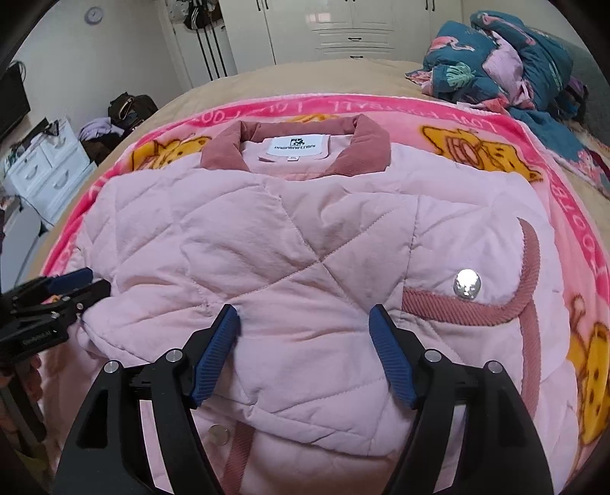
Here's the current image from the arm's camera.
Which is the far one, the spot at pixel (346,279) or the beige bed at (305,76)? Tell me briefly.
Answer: The more distant is the beige bed at (305,76).
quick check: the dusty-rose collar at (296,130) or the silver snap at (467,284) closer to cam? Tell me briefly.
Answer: The silver snap, I think.
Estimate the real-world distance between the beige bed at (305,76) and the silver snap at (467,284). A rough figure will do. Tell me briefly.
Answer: Roughly 0.95 metres in a straight line.
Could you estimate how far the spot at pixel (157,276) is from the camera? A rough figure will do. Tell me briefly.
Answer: The depth is 0.12 metres.
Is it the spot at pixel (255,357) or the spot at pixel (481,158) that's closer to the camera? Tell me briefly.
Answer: The closer one is the spot at pixel (255,357).
